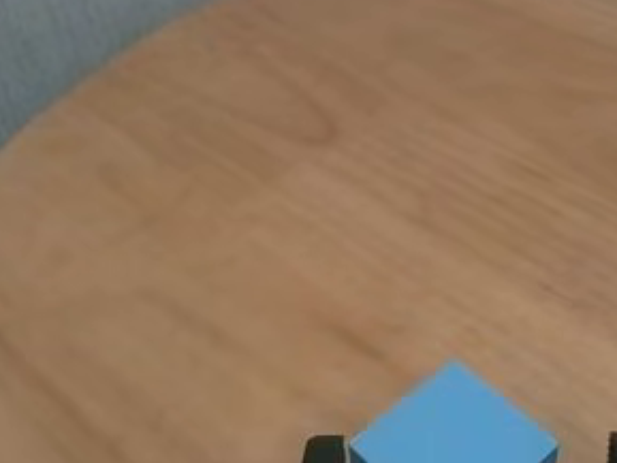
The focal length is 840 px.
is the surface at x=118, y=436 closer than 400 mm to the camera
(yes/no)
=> yes
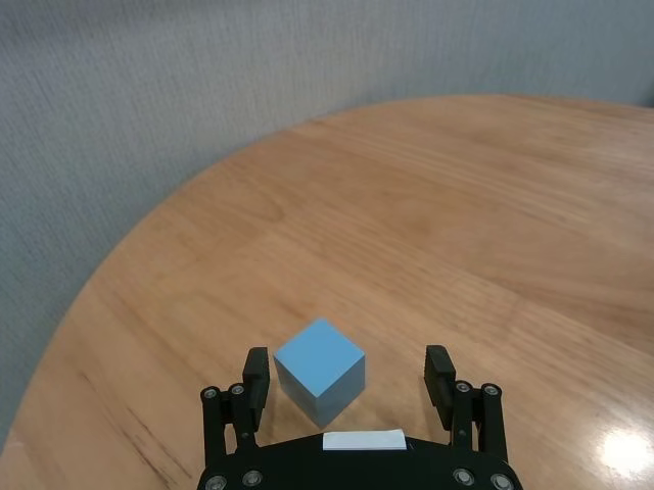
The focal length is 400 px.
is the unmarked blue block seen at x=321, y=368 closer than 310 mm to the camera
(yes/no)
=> yes
